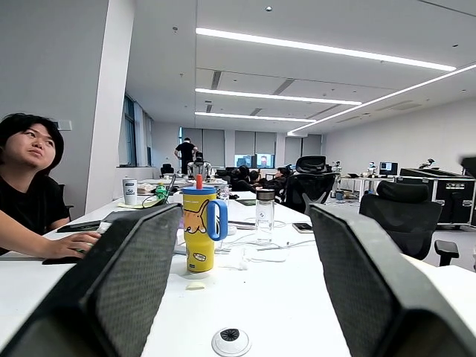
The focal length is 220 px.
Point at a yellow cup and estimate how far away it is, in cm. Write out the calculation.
Pixel: (201, 234)
Edges: (204, 187), (207, 270)
Span in pixels = √((207 − 204)² + (270 − 187)²) = 83 px
Physical span ≈ 21.0 cm
Depth = focal length × physical span ÷ span in pixels = 220 × 21.0 ÷ 83 = 55.7 cm
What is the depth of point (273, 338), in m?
0.346
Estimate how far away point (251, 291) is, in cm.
47.6
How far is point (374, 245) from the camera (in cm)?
6.2
